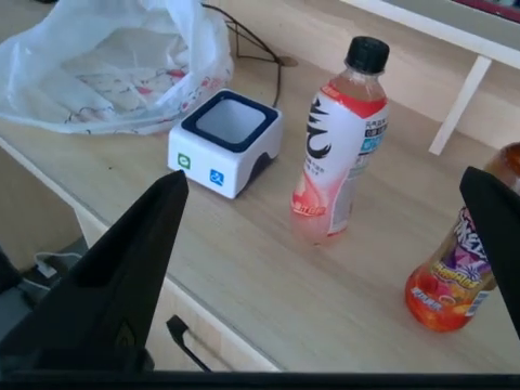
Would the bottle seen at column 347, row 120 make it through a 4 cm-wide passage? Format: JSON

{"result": false}

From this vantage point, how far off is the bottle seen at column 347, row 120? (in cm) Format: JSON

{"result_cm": 27.0}

